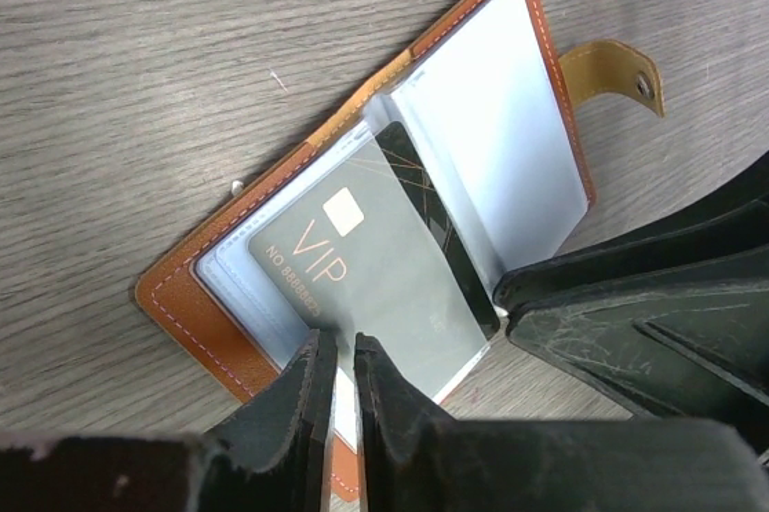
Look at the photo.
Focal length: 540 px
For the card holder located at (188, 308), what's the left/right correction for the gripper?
Left by 37 millimeters

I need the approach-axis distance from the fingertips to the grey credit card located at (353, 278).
About 16 millimeters

